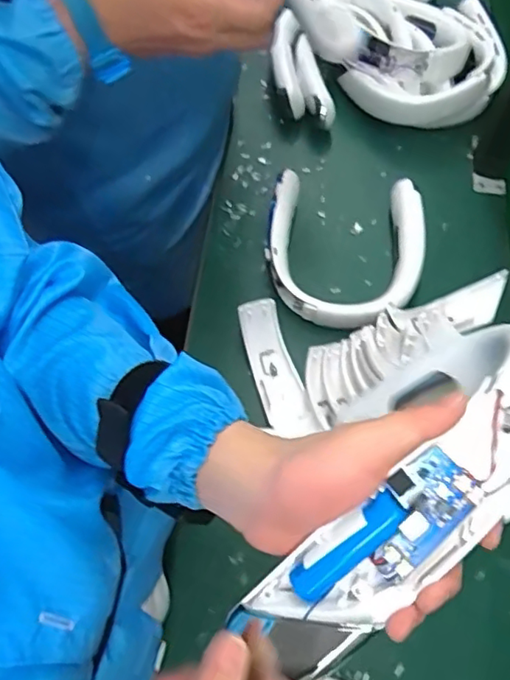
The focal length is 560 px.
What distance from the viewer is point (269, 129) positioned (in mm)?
815

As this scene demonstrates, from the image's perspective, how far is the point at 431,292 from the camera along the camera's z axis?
689mm

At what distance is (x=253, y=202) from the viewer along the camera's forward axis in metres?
0.75

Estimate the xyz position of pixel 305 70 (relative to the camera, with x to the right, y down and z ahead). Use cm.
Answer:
(7.4, -39.3, 80.3)

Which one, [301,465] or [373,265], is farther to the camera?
[373,265]

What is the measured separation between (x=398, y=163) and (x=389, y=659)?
0.61 meters

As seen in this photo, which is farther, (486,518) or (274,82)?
(274,82)

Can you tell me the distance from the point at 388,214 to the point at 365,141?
0.14 meters

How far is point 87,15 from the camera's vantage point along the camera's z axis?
0.39 m

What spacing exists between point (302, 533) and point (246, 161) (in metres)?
0.62

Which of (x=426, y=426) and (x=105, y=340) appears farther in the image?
(x=105, y=340)

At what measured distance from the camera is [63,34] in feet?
1.26

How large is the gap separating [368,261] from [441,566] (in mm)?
501

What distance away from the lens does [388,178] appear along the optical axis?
0.76 metres

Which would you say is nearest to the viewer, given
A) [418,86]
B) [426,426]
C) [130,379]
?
[426,426]

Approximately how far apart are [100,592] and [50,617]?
0.118 ft

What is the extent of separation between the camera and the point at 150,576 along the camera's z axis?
0.44 m

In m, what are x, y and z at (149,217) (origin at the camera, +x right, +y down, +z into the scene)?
(-0.135, -0.156, 0.708)

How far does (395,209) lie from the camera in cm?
70.8

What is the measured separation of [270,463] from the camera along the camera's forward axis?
10.28 inches

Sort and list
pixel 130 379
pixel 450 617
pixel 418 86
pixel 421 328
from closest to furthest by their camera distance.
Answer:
pixel 130 379 < pixel 450 617 < pixel 421 328 < pixel 418 86

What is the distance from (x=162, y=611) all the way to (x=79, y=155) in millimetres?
430

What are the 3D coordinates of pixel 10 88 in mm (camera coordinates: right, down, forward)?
(-169, -175, 383)
